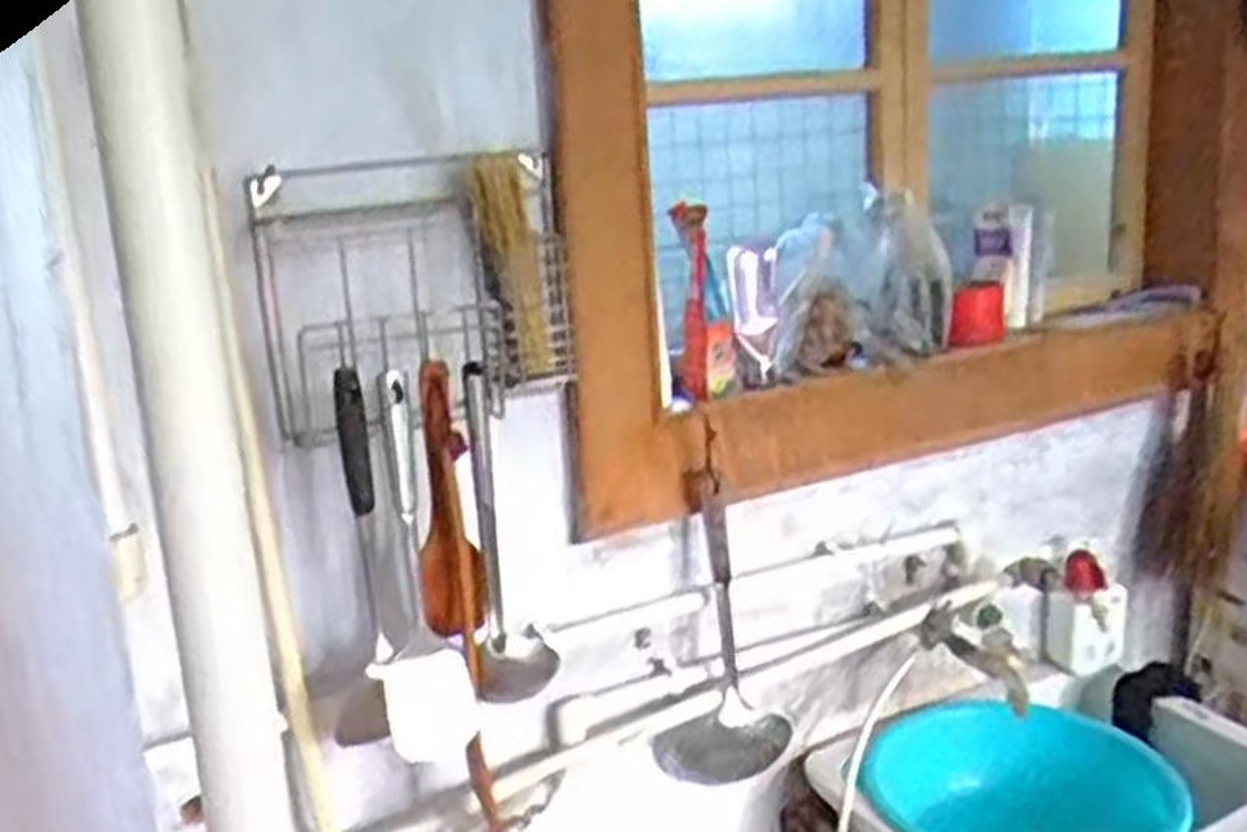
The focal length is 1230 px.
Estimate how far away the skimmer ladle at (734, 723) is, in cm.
130.0
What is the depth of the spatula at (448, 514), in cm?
105.7
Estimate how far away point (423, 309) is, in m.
1.022
